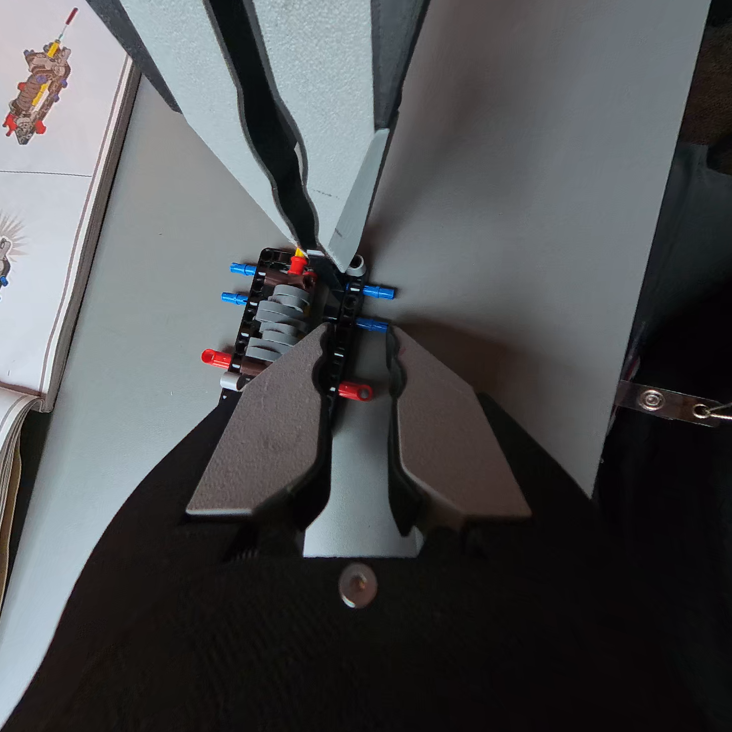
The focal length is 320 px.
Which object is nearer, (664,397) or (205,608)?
(205,608)

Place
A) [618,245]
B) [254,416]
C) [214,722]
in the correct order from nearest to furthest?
[214,722] < [254,416] < [618,245]

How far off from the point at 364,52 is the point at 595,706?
0.366 ft

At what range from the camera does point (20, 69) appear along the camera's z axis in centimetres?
20.5

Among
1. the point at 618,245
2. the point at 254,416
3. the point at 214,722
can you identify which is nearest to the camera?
the point at 214,722

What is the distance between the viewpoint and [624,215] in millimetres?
143

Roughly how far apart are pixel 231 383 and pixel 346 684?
11.5 cm

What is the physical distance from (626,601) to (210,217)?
21.6cm

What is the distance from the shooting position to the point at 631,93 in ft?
0.480

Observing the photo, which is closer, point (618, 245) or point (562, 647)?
point (562, 647)

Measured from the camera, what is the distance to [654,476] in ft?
0.588

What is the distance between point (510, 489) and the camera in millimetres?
69

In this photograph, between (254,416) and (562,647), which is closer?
(562,647)

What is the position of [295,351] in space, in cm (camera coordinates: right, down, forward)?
(-2.5, -0.6, 11.2)

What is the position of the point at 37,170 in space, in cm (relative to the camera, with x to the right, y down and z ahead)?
(-20.4, -12.2, 19.3)

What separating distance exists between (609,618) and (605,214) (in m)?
0.158

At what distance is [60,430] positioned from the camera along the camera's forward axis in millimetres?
179

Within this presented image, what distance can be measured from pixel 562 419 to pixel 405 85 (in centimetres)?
18.2

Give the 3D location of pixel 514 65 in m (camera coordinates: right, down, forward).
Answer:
(0.072, -0.148, 0.156)

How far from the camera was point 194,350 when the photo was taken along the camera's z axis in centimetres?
17.1

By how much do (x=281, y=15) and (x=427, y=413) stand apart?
9.3cm

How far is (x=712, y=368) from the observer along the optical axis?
167 millimetres

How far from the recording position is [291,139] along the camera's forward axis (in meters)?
0.104
